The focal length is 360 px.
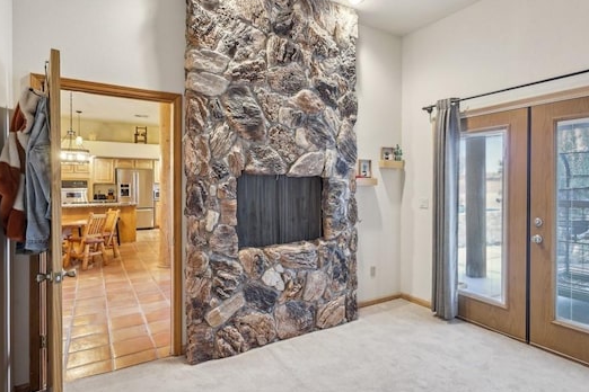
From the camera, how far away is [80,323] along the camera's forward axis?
3883mm

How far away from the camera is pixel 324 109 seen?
140 inches

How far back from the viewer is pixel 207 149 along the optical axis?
2949 millimetres

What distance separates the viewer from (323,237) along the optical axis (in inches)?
144

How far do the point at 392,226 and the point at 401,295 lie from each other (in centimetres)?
86

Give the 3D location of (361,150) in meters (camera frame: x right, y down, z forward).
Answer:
(0.77, -0.52, 4.08)

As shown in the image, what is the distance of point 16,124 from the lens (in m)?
2.20

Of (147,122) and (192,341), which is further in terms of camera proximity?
(147,122)

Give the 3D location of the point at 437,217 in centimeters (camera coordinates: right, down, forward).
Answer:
(151, 23, 373)

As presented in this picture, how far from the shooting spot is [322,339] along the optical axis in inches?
131

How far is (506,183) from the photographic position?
10.7ft

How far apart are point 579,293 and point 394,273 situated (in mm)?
1931

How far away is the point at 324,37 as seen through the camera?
353cm

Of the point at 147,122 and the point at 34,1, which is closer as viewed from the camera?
the point at 34,1

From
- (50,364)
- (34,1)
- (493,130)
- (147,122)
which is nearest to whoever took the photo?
(50,364)

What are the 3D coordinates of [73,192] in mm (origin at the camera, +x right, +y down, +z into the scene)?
(-5493, -109, 9521)

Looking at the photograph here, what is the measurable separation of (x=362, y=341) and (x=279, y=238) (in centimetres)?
120

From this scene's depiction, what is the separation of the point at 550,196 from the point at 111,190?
33.8 ft

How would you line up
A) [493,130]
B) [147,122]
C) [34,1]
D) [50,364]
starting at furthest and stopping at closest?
[147,122], [493,130], [34,1], [50,364]

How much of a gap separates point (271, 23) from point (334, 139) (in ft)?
4.00

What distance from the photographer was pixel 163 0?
9.72 ft

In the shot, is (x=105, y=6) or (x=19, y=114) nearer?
(x=19, y=114)

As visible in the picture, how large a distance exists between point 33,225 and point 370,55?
3.54 metres
